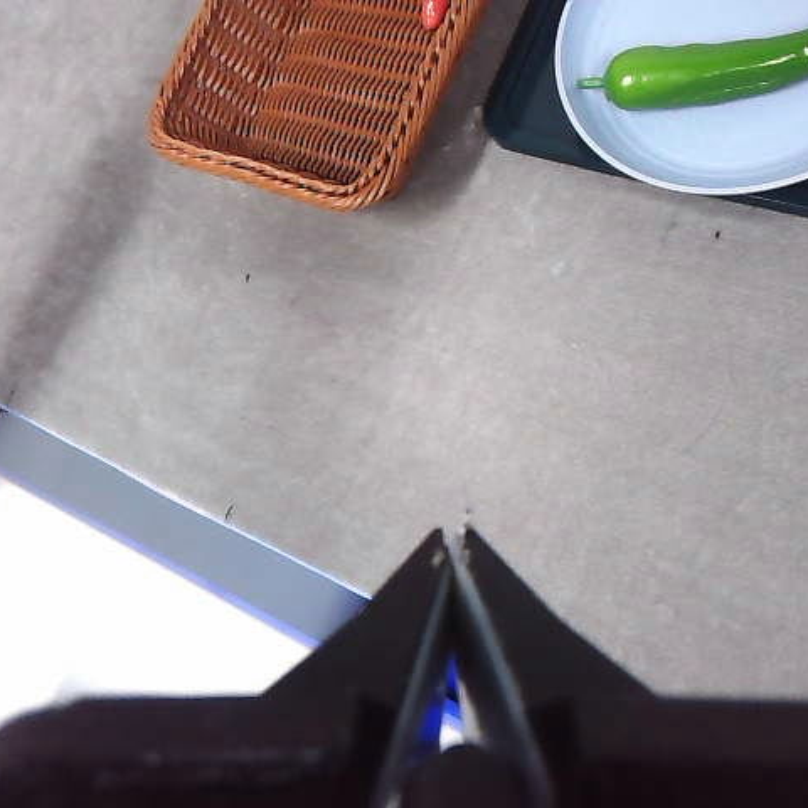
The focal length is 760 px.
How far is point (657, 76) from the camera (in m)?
0.40
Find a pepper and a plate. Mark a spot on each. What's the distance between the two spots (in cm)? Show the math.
Pepper: pixel (734, 64), depth ≈ 39.1 cm
Plate: pixel (776, 142), depth ≈ 40.2 cm
Gap across the image ≈ 4.5 cm
Depth gap = 40.2 - 39.1 = 1.1 cm
Distance = √(gap across the image² + depth gap²) = √(4.5² + 1.1²) = 4.6 cm
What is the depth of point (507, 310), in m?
0.44
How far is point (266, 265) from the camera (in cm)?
51.2
